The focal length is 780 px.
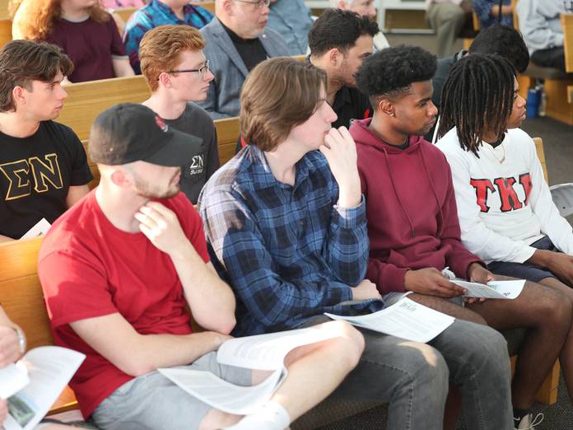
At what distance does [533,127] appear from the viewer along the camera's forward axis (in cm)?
587

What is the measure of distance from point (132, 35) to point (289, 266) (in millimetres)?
2314

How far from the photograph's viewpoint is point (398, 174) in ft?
7.77

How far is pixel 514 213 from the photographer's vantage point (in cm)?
261

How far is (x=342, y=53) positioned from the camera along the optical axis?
3.10m

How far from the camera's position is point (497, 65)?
8.72 ft

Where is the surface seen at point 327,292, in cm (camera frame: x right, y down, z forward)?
(11, 20, 207)

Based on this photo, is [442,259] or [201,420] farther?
[442,259]

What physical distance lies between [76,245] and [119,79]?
1.71 m

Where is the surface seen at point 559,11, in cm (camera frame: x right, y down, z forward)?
(201, -150, 572)

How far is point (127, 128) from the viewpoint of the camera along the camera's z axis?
5.49 feet

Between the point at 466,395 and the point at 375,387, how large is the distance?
11.5 inches

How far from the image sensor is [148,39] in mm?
2845

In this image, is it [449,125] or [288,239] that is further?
[449,125]

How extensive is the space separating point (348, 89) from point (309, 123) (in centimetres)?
120

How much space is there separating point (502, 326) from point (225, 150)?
126 centimetres

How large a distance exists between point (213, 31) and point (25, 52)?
1.23 m

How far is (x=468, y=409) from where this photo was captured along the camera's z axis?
6.73 feet

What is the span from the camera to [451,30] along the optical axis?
23.6 feet

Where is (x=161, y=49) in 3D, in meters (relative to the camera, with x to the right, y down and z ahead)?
(-0.45, -0.59, 2.79)

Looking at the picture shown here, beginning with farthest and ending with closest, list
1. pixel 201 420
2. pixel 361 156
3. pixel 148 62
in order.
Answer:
1. pixel 148 62
2. pixel 361 156
3. pixel 201 420

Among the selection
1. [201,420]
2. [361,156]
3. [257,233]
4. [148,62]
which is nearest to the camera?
[201,420]
